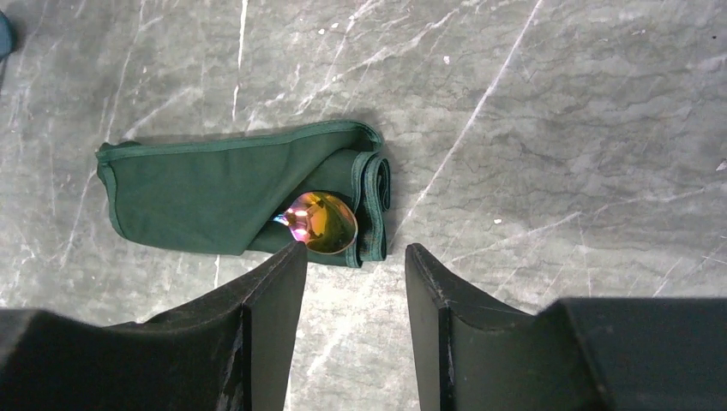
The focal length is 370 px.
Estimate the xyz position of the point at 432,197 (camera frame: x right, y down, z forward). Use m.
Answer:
(0.041, -0.004, 0.247)

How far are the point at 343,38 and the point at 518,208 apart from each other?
0.166m

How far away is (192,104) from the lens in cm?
30.9

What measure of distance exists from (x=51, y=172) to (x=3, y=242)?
0.119 m

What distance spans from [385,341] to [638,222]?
0.577ft

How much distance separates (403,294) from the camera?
0.850ft

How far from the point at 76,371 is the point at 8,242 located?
0.527 metres

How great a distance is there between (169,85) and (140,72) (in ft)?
0.120

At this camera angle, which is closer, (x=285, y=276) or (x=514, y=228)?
(x=285, y=276)

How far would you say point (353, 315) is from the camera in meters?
0.273

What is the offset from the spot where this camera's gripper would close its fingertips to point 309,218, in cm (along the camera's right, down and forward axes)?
(-3.5, -0.9, 10.0)

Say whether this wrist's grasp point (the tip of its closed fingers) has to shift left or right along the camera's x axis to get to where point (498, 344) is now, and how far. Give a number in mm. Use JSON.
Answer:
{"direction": "right", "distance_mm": 22}

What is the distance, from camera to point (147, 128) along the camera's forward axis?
0.327 meters

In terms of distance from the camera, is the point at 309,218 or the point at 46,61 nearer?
the point at 309,218

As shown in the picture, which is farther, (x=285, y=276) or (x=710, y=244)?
(x=710, y=244)

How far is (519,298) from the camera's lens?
9.20 inches

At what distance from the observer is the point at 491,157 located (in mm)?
233

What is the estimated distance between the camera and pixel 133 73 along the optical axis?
12.95 inches

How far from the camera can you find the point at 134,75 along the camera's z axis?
1.078ft

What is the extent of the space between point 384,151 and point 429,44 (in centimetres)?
7.5

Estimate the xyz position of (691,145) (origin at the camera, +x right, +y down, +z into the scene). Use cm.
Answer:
(17.3, -3.1, 19.9)

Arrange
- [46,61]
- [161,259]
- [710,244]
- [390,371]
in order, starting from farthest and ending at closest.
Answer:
[46,61], [161,259], [390,371], [710,244]

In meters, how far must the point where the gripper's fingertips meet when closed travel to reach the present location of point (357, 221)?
0.095

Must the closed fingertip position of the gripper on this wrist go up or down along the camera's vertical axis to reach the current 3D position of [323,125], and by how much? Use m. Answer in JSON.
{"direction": "up", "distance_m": 0.070}

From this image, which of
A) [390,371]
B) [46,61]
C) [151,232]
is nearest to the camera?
[390,371]

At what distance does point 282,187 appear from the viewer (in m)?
0.256

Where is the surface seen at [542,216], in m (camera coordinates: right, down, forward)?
(0.105, 0.008, 0.226)
